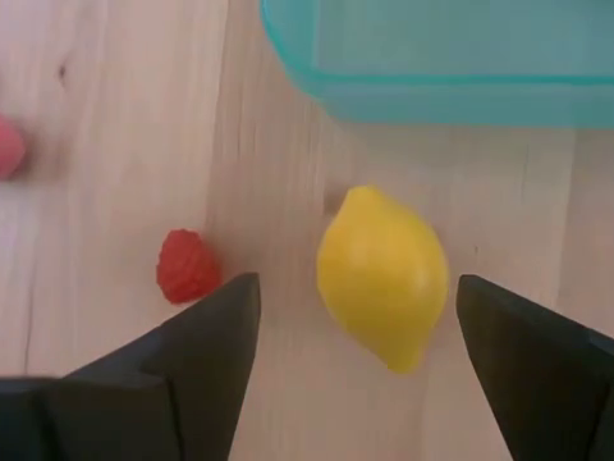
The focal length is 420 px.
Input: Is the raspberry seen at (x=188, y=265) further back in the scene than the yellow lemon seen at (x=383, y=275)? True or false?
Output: True
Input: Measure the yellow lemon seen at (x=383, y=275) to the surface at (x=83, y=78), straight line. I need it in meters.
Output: Approximately 0.144 m
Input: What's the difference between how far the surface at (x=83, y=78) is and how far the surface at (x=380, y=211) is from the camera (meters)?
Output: Approximately 0.043 m
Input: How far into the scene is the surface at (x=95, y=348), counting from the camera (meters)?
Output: Approximately 0.169 m
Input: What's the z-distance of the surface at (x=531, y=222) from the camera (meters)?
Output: Approximately 0.157 m
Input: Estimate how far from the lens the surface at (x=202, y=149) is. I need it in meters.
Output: Approximately 0.167 m
